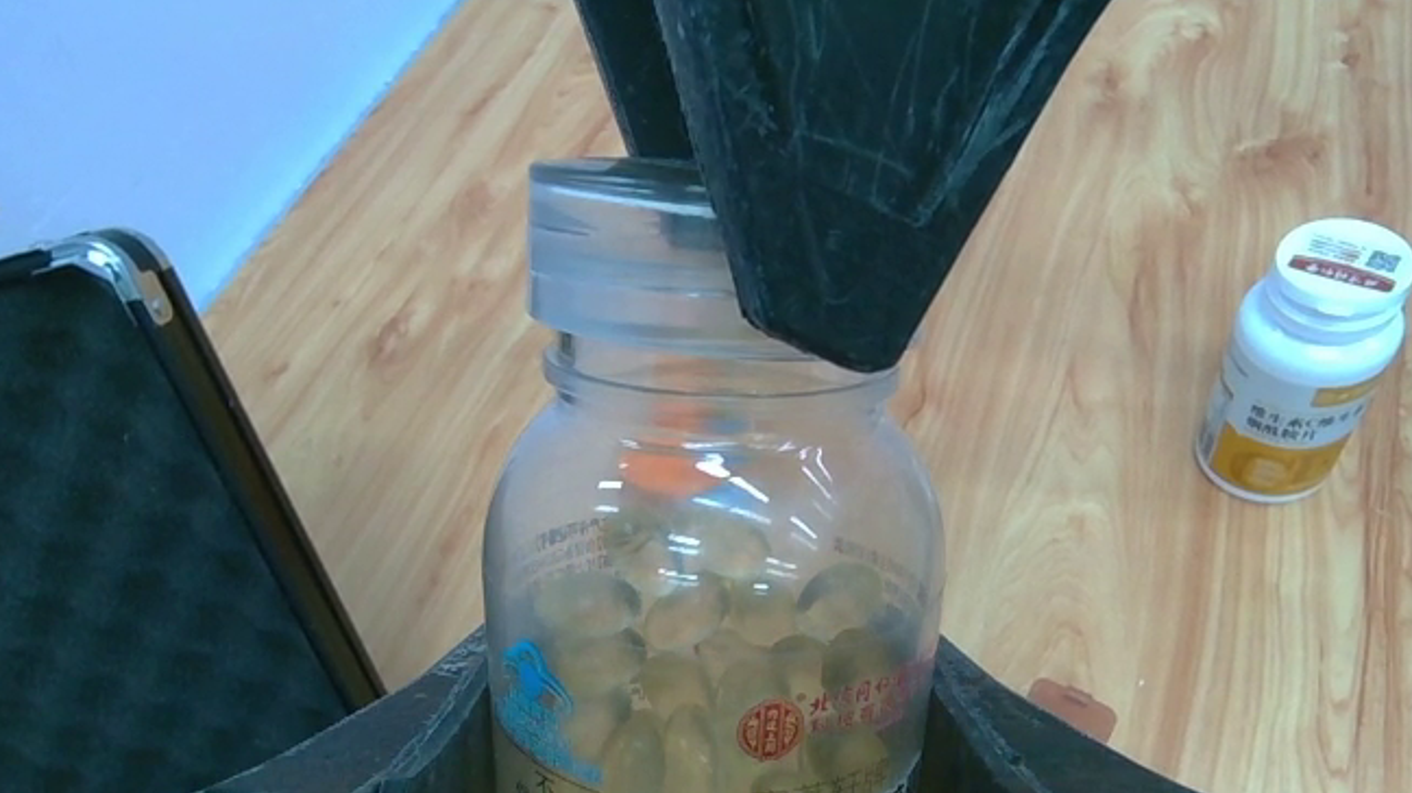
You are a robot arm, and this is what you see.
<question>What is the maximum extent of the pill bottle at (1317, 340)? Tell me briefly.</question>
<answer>The length of the pill bottle at (1317, 340) is about 0.110 m.</answer>
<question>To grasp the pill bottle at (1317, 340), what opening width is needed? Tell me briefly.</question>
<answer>The pill bottle at (1317, 340) measures 0.050 m across.</answer>
